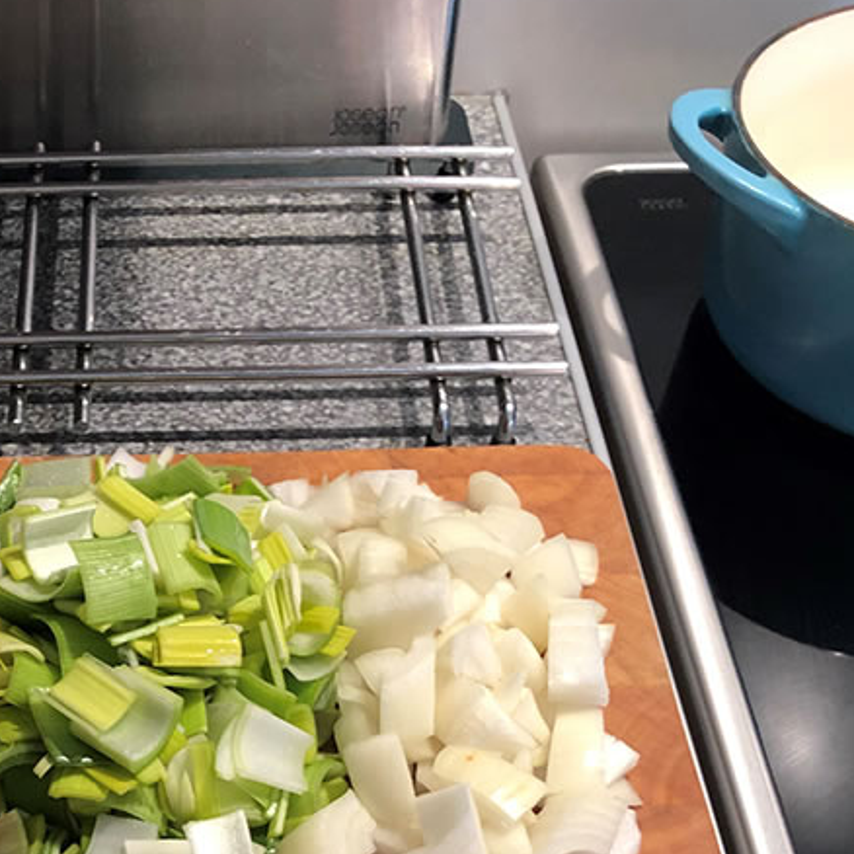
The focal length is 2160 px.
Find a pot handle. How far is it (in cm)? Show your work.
Position in the image: (726, 170)
Edge pixels: (677, 98), (794, 242)
Span in pixels = sqrt((794 - 677)**2 + (242 - 98)**2) = 186 px
Actual span ~ 7.2 cm
Depth = focal length * actual span / span in pixels = 2160 * 7.2 / 186 = 83.6 cm
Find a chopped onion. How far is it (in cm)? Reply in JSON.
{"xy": [457, 853], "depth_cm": 69.8}
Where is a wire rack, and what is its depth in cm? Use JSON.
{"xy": [36, 340], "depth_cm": 90.5}
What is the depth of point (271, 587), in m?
0.75
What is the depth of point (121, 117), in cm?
103.6
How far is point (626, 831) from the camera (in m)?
0.73
